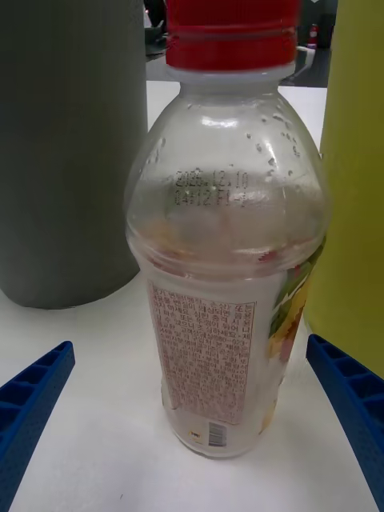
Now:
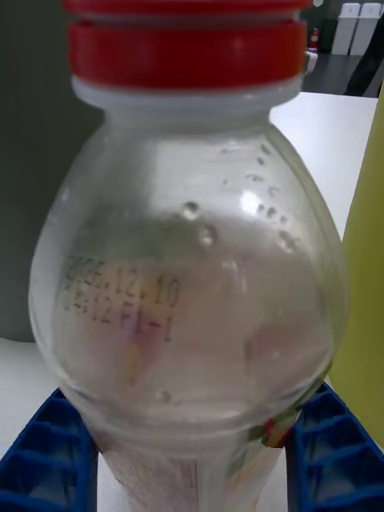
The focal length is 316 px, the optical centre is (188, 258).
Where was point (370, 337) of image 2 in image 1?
[334, 279]
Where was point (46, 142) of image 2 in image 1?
[66, 128]
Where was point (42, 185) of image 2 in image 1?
[62, 164]
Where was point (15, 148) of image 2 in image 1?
[42, 133]
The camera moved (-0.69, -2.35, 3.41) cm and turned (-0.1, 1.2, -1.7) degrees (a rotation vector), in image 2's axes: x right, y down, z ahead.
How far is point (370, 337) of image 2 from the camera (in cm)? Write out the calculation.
Same point in image 1: (334, 279)
Lens distortion: small
Corrected for the turn = (334, 279) rotated by (0.1, -1.2, 1.7) degrees = (325, 282)
Parallax in y = 282 - 337 = -55 px
Pixels from centre = 282 - 258 = 24 px
Depth = (focal length * move down - pixels from centre * move ahead) / parallax = (316 * (-2.35) - 24 * 3.41) / (-55) = (-742.6 - 81.84) / (-55) = -824.44 / (-55) = 15.0 cm
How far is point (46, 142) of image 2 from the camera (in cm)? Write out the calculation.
Same point in image 1: (66, 128)
Lens distortion: small
Corrected for the turn = (66, 128) rotated by (0.1, -1.2, 1.7) degrees = (62, 123)
Parallax in y = 123 - 142 = -19 px
Pixels from centre = 123 - 258 = -135 px
Depth = (focal length * move down - pixels from centre * move ahead) / parallax = (316 * (-2.35) - (-135) * 3.41) / (-19) = (-742.6 - (-460.35)) / (-19) = -282.25 / (-19) = 14.9 cm
